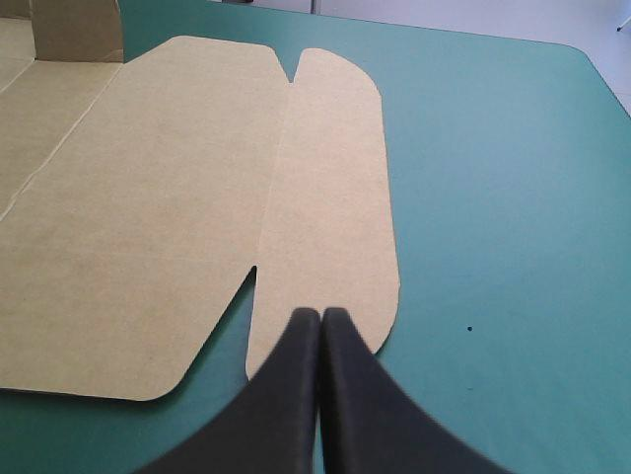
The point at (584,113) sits 566 mm from the camera.
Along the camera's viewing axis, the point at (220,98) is 499 mm out.
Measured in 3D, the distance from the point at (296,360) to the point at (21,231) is 317 mm.
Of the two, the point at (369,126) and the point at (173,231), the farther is the point at (369,126).
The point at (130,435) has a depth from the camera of 253 mm.
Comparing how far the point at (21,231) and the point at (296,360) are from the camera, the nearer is the point at (296,360).
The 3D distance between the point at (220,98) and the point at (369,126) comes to 155 mm.
